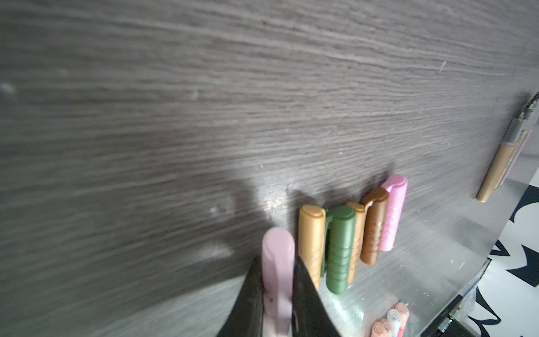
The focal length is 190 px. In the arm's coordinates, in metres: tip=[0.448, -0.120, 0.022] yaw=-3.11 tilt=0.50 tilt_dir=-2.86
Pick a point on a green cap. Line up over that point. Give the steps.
Green cap: at (339, 248)
Where the gripper would land: (267, 258)
Error right in the image: about 0.039 m
Error up in the image: about 0.001 m
Image right, in the arm's axes = (cos(yaw), sin(yaw)) = (cos(-3.11), sin(-3.11)) = (-1.000, -0.032)
Image up, in the arm's axes = (-sin(yaw), cos(yaw)) = (0.032, -1.000)
Move = error right * image right + error up * image up = 0.039 * (-1.000, -0.032) + 0.001 * (0.032, -1.000) = (-0.039, -0.002) m
New position = tip + move = (0.448, -0.120) + (-0.039, -0.002) = (0.409, -0.122) m
Distance to move = sqrt((-0.039)^2 + (-0.002)^2) = 0.039 m
Lined up to begin with (within 0.02 m)? 0.039 >= 0.02, so no
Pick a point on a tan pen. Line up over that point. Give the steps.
Tan pen: at (493, 172)
Where the gripper would land: (267, 258)
Error right in the image: about 0.332 m
Error up in the image: about -0.018 m (measured in the arm's xy plane; from this camera angle, the point appears above the landing spot)
Image right, in the arm's axes = (cos(yaw), sin(yaw)) = (cos(-3.11), sin(-3.11)) = (-1.000, -0.032)
Image up, in the arm's axes = (-sin(yaw), cos(yaw)) = (0.032, -1.000)
Move = error right * image right + error up * image up = 0.332 * (-1.000, -0.032) + (-0.018) * (0.032, -1.000) = (-0.333, 0.007) m
New position = tip + move = (0.448, -0.120) + (-0.333, 0.007) = (0.115, -0.113) m
Distance to move = sqrt((-0.333)^2 + 0.007^2) = 0.333 m
Lined up to begin with (within 0.02 m)? 0.333 >= 0.02, so no
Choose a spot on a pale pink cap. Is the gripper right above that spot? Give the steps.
Pale pink cap: at (278, 251)
Where the gripper would land: (267, 258)
Error right in the image: about -0.006 m (measured in the arm's xy plane; from this camera angle, the point appears right of the landing spot)
Error up in the image: about 0.027 m
Image right, in the arm's axes = (cos(yaw), sin(yaw)) = (cos(-3.11), sin(-3.11)) = (-1.000, -0.032)
Image up, in the arm's axes = (-sin(yaw), cos(yaw)) = (0.032, -1.000)
Move = error right * image right + error up * image up = -0.006 * (-1.000, -0.032) + 0.027 * (0.032, -1.000) = (0.007, -0.027) m
New position = tip + move = (0.448, -0.120) + (0.007, -0.027) = (0.455, -0.147) m
Distance to move = sqrt(0.007^2 + (-0.027)^2) = 0.028 m
Lined up (within 0.02 m)? 0.028 >= 0.02, so no
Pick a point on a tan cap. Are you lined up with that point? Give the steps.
Tan cap: at (311, 233)
Where the gripper would land: (267, 258)
Error right in the image: about 0.019 m
Error up in the image: about 0.016 m
Image right, in the arm's axes = (cos(yaw), sin(yaw)) = (cos(-3.11), sin(-3.11)) = (-1.000, -0.032)
Image up, in the arm's axes = (-sin(yaw), cos(yaw)) = (0.032, -1.000)
Move = error right * image right + error up * image up = 0.019 * (-1.000, -0.032) + 0.016 * (0.032, -1.000) = (-0.018, -0.017) m
New position = tip + move = (0.448, -0.120) + (-0.018, -0.017) = (0.430, -0.137) m
Distance to move = sqrt((-0.018)^2 + (-0.017)^2) = 0.025 m
Lined up (within 0.02 m)? 0.025 >= 0.02, so no
